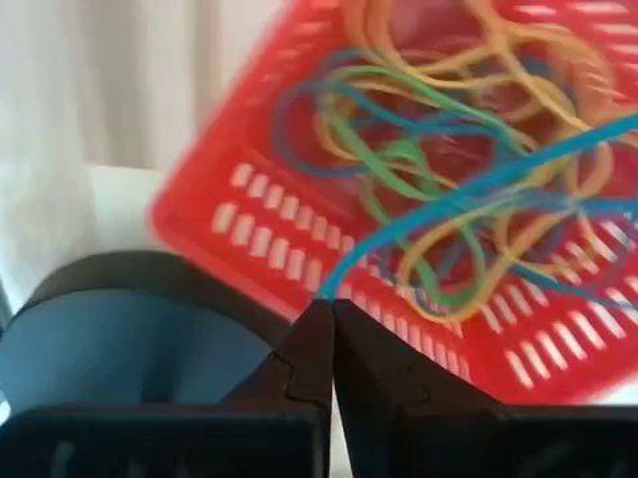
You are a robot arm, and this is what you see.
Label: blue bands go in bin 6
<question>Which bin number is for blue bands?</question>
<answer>Bin 6</answer>
<question>Please give distance of the bin located at (263,187) from the spot at (403,101). Give it in centimetres.</question>
<answer>about 5.4 centimeters</answer>
<question>Estimate how far from the lens the spot at (403,101) is. Give it in centimetres.</question>
<answer>about 13.8 centimeters</answer>
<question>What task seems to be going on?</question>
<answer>Handling a blue band at the basket</answer>
<question>Find the depth of the bin located at (263,187). Give it in centimetres.</question>
<answer>about 15.2 centimeters</answer>
<question>When you look at this picture and think about how far things are from the camera, which would you say is nearer, the spot at (32,335) or the spot at (126,31)?</question>
<answer>the spot at (126,31)</answer>
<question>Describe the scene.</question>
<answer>A dark gripper at the bottom of the view holds the end of a blue band over a red slotted plastic basket. Inside the basket is a tangle of yellow, green and blue bands. A dark rounded object sits to the left on a pale surface.</answer>
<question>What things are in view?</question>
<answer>A red slotted basket, yellow, green and blue bands, a dark rounded object and a dark gripper are in view.</answer>
